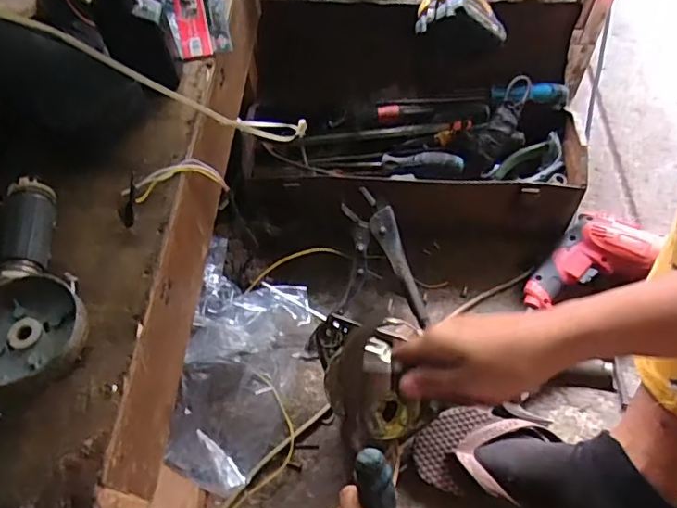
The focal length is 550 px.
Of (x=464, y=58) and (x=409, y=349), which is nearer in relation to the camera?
(x=409, y=349)

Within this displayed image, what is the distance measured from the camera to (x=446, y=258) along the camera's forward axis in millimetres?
824

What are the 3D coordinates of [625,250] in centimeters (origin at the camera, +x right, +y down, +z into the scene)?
(37.9, -0.4, 73.0)

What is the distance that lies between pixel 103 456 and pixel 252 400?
1.172ft

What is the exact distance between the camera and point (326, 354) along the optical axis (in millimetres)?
653

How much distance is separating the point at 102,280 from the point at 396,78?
21.91 inches

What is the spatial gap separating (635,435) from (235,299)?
463 millimetres

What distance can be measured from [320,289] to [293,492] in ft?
0.884

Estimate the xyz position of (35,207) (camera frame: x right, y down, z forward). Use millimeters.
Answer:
(-233, -36, 425)

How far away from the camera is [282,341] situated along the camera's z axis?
0.745 m

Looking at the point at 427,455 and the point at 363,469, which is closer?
the point at 363,469

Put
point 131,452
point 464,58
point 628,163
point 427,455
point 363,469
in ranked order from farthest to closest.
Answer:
point 628,163, point 464,58, point 427,455, point 363,469, point 131,452

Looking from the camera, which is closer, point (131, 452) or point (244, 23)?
point (131, 452)

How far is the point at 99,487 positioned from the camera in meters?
0.355

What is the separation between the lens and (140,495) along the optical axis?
419 millimetres

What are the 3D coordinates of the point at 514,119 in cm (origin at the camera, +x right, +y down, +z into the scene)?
(24.6, -18.8, 76.9)

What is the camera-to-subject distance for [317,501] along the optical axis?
0.645 metres

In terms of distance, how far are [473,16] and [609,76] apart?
0.443 m

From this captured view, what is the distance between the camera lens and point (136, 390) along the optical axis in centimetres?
40.5

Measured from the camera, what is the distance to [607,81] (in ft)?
3.317

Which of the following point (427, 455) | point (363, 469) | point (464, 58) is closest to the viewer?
point (363, 469)

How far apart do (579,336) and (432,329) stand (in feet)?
0.319

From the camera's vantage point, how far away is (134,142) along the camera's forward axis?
49.7 cm
